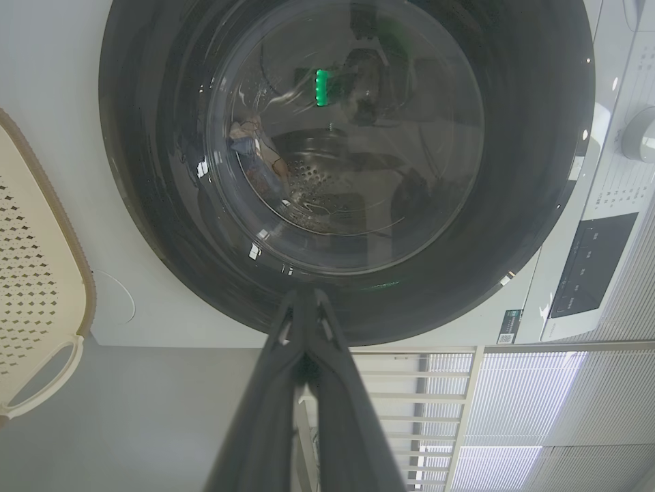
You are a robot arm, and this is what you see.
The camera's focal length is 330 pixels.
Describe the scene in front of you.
You are facing a white front-loading washing machine with a large dark-rimmed round door, and the view is turned on its side. Part of a cream basket with holes is at the left, and the machine's knob and dark display panel are at the right. Your dark gripper reaches in from the bottom, with pale railings and ribbed panels in the background.
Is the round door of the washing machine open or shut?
It is shut.
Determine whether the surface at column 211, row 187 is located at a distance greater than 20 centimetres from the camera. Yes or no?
Yes
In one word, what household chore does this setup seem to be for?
Laundry
